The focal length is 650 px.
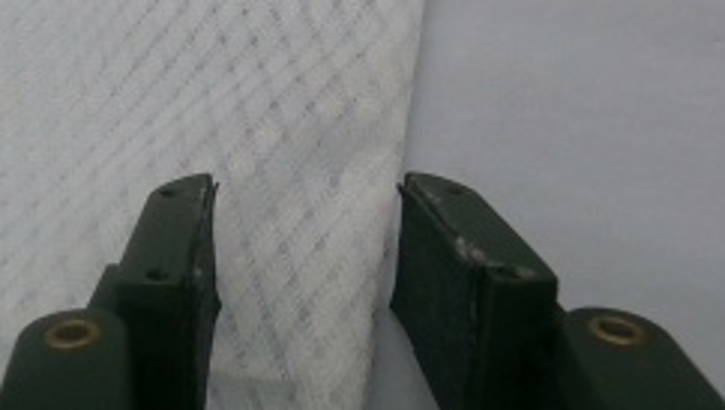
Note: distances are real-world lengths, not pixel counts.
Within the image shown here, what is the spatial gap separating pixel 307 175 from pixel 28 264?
67 millimetres

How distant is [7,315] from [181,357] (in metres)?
0.085

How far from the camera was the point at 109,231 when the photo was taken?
5.67 inches

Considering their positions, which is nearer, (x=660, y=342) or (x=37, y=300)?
(x=660, y=342)

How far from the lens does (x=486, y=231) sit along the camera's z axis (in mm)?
87

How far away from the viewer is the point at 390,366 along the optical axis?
137 millimetres

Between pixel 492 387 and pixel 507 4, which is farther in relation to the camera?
pixel 507 4

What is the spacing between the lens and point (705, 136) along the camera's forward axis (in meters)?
0.153

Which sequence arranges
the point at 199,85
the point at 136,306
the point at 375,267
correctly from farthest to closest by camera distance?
the point at 199,85, the point at 375,267, the point at 136,306

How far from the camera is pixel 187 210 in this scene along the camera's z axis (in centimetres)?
8.9

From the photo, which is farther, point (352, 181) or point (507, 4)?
point (507, 4)

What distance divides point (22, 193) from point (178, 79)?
0.047 meters

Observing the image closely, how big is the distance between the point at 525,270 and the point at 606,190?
0.083 meters

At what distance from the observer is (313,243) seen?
140 millimetres

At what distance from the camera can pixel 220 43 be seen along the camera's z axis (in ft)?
0.529

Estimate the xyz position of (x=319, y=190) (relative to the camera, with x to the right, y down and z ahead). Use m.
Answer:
(-0.010, -0.003, 0.147)

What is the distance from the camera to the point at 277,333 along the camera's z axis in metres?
0.133

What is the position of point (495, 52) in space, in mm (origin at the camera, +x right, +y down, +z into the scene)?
(32, -38, 169)

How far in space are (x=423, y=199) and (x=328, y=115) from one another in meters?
0.061

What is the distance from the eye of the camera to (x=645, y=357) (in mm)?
71

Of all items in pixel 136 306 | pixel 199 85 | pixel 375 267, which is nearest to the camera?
pixel 136 306

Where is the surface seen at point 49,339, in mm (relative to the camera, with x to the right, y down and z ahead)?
(-32, 14, 63)

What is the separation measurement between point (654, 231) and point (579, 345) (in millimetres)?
86
